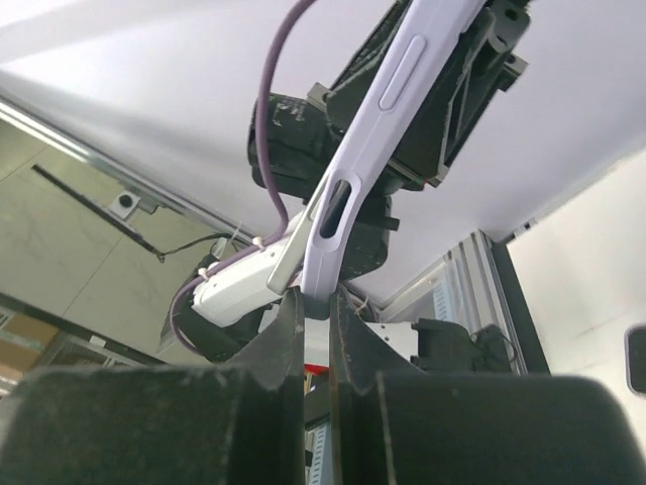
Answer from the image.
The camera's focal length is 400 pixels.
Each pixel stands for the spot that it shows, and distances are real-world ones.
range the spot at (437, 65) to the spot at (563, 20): 54.1 cm
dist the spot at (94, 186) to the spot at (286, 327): 330.4 cm
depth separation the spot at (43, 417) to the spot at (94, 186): 286.6 cm
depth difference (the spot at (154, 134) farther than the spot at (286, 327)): 58.6 cm
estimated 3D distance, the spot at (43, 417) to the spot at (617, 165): 73.8 cm
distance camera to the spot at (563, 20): 49.5 cm
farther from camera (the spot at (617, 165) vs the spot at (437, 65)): the spot at (617, 165)
